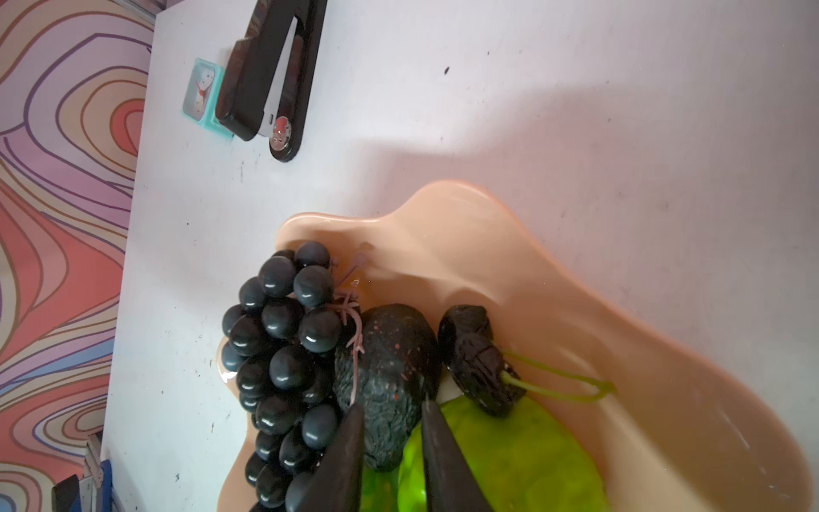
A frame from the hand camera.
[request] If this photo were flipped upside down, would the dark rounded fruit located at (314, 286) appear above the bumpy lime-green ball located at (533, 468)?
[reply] no
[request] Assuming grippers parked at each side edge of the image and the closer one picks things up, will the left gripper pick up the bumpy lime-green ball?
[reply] no
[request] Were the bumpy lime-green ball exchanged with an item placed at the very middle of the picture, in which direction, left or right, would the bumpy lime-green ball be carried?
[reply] left
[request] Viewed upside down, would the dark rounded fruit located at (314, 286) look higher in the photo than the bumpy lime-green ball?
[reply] no
